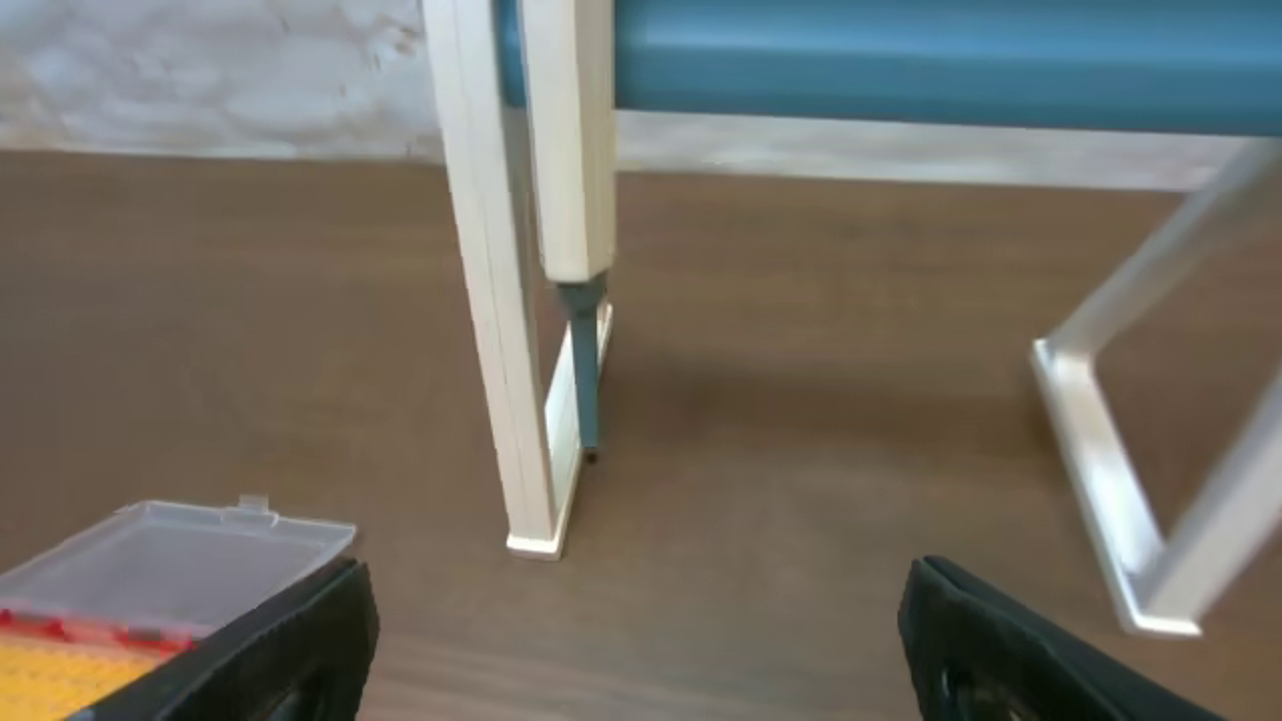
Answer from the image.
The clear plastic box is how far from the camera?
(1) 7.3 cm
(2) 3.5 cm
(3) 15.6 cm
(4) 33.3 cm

4

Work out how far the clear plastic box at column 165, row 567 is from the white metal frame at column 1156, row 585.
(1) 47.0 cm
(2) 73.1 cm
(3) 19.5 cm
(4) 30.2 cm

1

